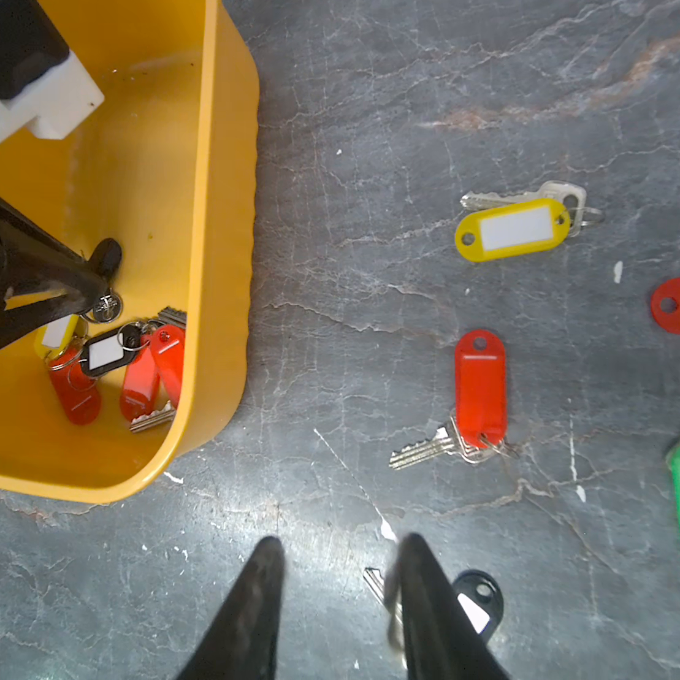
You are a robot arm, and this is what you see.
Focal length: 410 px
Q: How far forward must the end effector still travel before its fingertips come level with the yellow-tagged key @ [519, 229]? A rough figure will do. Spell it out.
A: five inches
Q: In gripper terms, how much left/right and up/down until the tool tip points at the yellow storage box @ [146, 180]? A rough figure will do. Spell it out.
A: left: five inches and up: two inches
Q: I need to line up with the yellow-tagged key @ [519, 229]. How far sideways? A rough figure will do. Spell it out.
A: right: three inches
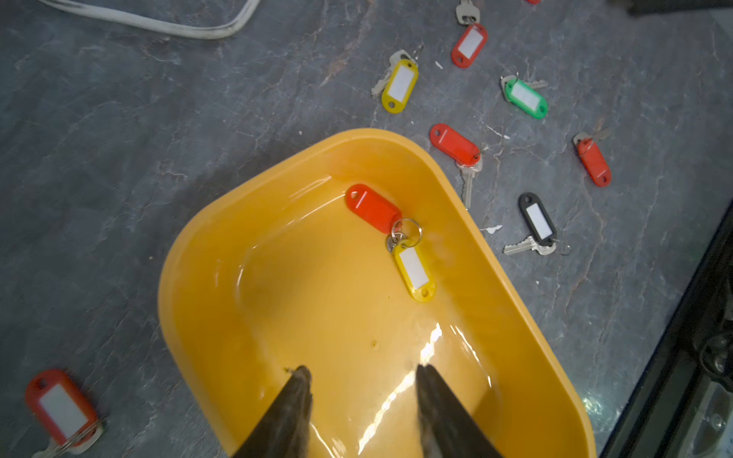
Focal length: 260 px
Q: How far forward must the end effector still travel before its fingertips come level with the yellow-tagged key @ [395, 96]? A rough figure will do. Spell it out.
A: seven inches
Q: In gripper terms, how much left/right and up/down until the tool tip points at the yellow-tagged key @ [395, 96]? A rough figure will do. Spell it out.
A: right: one inch and up: three inches
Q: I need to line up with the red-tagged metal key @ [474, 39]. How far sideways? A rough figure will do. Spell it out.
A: right: four inches
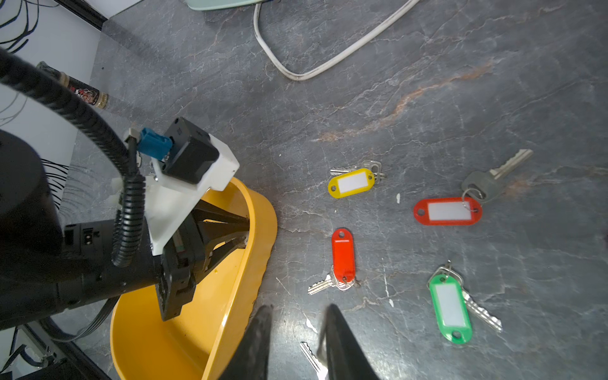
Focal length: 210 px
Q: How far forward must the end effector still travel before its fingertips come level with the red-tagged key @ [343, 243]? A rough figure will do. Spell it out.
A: four inches
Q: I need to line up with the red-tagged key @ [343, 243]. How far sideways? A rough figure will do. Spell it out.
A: right: two inches
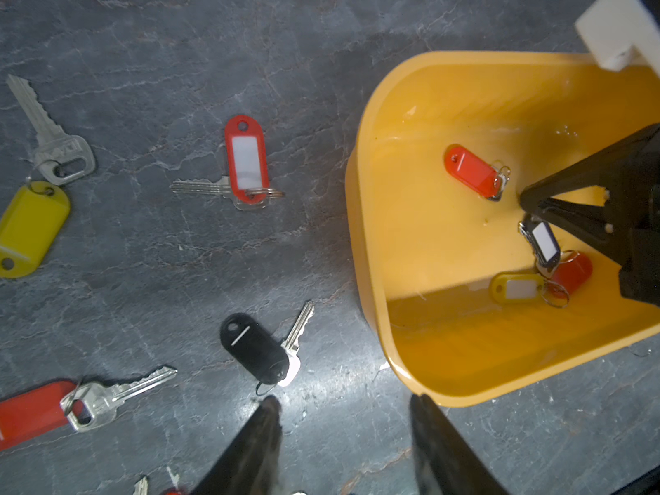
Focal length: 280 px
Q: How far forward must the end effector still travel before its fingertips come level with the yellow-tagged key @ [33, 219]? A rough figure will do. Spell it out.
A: three inches
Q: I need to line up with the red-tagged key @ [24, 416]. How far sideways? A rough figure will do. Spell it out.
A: left: six inches
